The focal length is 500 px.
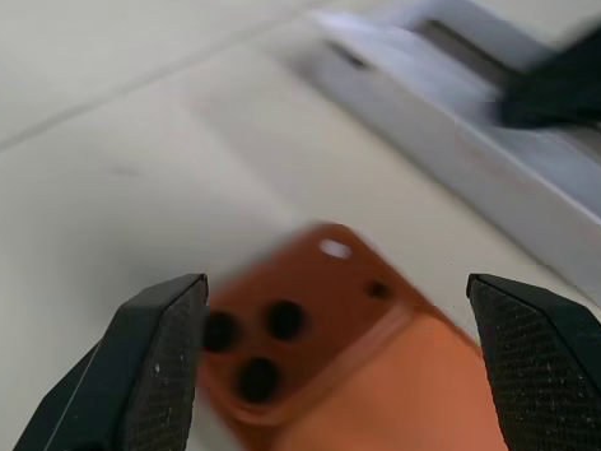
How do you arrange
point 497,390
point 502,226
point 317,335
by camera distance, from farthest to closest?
1. point 502,226
2. point 317,335
3. point 497,390

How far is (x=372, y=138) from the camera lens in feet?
0.77

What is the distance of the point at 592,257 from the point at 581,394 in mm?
150

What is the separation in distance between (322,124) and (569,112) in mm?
106

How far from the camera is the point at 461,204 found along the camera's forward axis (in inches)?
8.43

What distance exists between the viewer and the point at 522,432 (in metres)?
0.08

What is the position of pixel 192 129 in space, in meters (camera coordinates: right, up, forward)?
(-0.047, 0.042, 0.221)

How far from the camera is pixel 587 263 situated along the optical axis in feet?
0.63

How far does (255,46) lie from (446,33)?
0.10 meters

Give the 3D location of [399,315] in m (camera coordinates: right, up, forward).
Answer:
(0.030, -0.028, 0.155)

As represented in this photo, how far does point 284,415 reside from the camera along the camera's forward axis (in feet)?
0.42

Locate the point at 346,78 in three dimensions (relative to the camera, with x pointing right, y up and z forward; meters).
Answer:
(0.022, 0.071, 0.245)

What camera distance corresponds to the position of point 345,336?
147 mm

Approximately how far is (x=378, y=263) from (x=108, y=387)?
117 mm

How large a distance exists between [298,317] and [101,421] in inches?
3.72

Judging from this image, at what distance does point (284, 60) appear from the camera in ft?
0.86

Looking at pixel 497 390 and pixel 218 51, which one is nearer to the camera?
pixel 497 390

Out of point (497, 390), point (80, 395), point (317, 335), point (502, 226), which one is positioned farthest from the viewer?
point (502, 226)

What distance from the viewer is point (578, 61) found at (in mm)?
170

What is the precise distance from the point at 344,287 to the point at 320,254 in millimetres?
14

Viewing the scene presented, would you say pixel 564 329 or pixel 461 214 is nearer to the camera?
pixel 564 329

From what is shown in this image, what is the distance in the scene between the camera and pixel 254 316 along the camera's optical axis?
0.487 feet

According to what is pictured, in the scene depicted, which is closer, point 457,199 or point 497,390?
point 497,390
